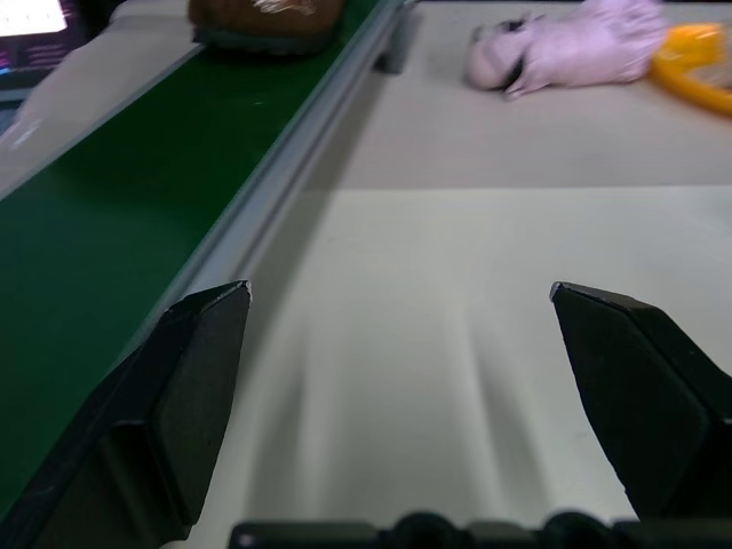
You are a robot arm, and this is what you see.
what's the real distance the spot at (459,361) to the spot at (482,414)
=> 2.5 cm
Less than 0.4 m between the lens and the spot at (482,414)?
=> yep
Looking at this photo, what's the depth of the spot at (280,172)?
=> 18.3 cm
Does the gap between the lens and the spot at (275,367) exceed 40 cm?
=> nope
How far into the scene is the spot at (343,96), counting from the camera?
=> 24.0 cm
